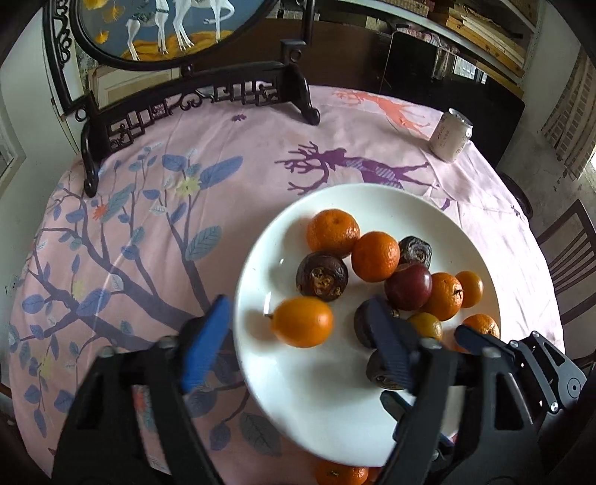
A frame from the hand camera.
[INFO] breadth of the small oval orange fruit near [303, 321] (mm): 42
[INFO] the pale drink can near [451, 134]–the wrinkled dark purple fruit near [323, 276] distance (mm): 342
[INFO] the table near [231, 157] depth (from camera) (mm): 270
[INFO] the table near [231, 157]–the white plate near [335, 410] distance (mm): 290
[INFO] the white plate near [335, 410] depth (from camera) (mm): 131
